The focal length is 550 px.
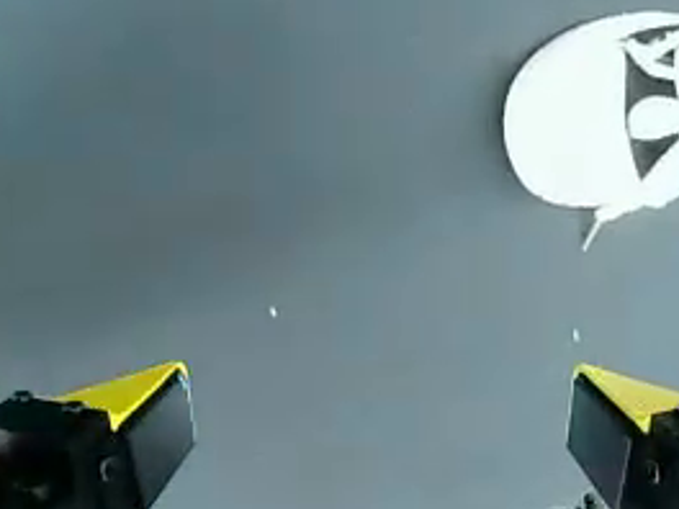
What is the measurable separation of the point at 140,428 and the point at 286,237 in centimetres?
19.3

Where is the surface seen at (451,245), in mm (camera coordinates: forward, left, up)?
(287, -60, 4)

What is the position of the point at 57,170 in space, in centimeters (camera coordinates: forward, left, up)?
(26.1, 15.1, 4.0)

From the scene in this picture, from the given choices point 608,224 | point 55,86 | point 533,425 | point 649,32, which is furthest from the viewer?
point 533,425

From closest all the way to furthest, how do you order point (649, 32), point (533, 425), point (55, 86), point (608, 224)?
point (649, 32) → point (55, 86) → point (608, 224) → point (533, 425)

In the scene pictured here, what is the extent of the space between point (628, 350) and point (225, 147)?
0.912 feet

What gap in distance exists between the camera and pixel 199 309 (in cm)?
28.6

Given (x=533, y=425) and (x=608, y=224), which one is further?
(x=533, y=425)

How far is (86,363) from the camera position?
0.290 metres

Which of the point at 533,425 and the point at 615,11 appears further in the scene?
the point at 533,425

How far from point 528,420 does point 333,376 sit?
0.427 ft

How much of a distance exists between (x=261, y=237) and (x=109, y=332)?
0.344 ft

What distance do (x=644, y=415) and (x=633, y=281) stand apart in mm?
260

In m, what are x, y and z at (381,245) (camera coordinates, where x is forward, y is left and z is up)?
(0.284, -0.022, 0.005)

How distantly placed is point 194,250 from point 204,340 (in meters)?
0.051

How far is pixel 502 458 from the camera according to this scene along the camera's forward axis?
32.9 centimetres

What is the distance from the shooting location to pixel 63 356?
0.945ft

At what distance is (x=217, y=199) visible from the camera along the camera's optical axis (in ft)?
0.891

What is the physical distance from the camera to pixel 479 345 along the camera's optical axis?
305 mm

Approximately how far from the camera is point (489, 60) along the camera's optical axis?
0.263 m

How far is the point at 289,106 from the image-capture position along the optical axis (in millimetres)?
262

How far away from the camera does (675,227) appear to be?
11.72 inches
